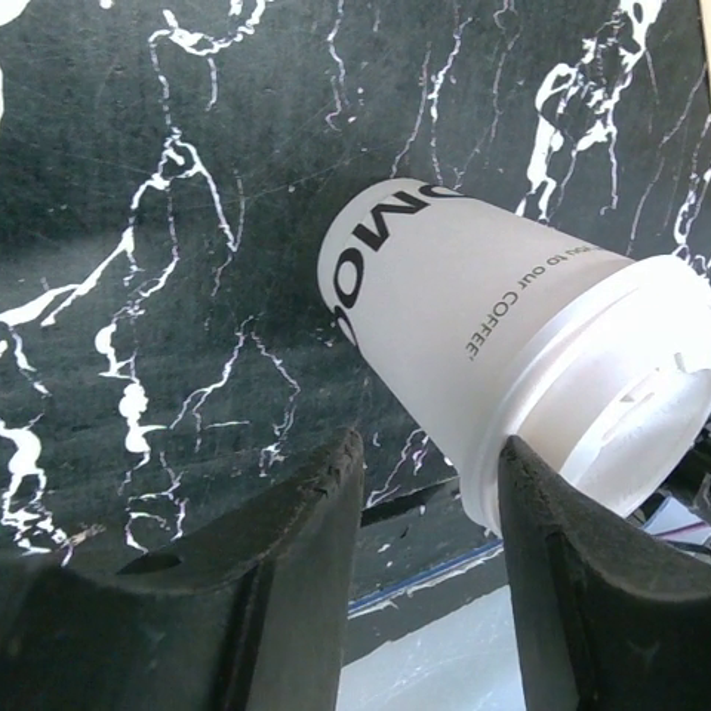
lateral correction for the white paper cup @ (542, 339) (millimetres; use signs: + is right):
26
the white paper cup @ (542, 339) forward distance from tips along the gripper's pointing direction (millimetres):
14
